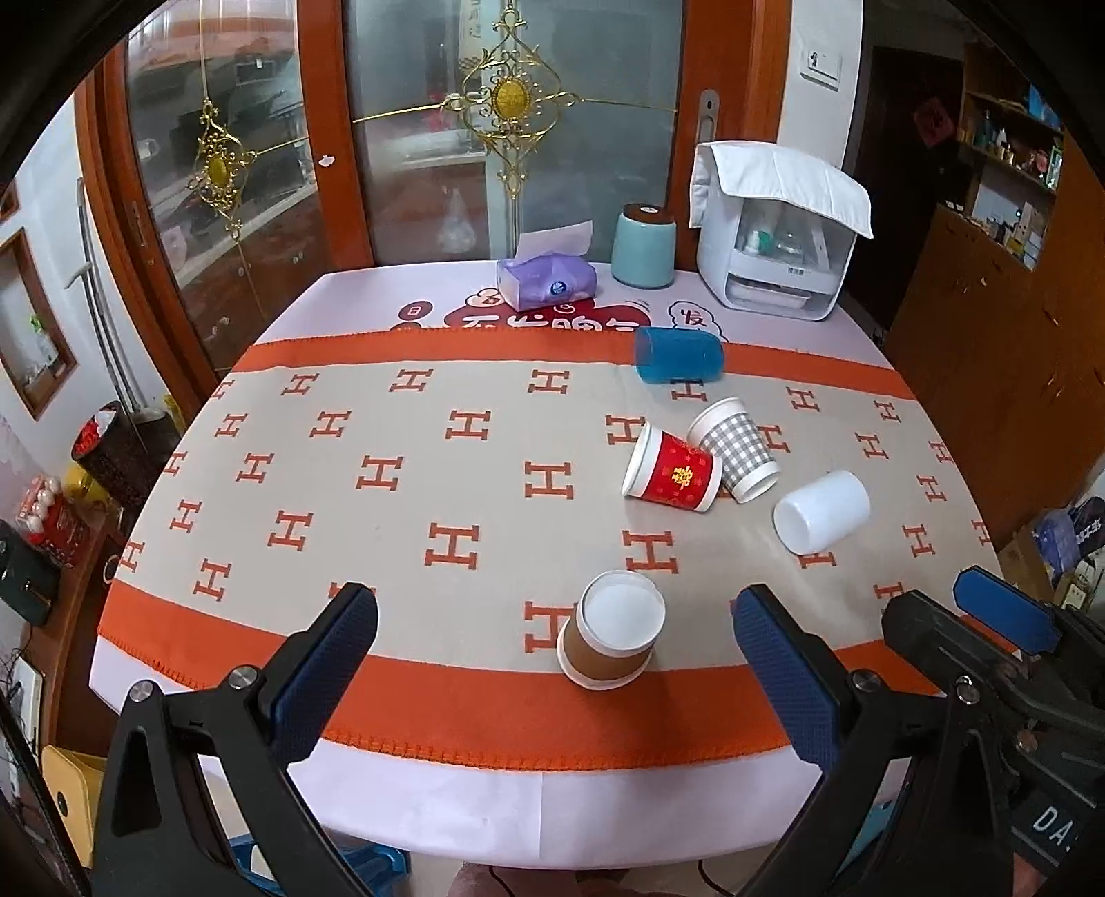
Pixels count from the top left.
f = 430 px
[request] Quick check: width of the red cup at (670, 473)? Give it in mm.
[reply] Maybe 59 millimeters.
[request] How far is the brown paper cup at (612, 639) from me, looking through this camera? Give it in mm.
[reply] About 233 millimeters.
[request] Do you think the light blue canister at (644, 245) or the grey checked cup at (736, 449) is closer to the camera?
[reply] Should be the grey checked cup.
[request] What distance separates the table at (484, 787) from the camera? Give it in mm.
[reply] 233 millimeters.
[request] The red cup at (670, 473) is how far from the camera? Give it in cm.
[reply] The depth is 34.9 centimeters.
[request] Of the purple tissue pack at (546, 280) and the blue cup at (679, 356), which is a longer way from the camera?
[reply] The purple tissue pack is further.
